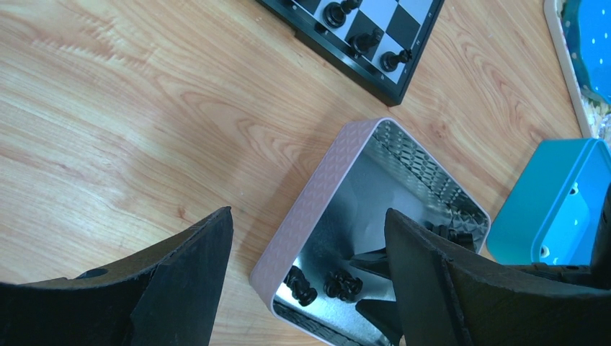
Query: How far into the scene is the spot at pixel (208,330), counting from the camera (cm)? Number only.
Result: 11.5
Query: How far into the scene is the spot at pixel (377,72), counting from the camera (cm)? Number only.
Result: 27.4
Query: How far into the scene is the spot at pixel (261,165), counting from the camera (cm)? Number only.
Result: 25.2
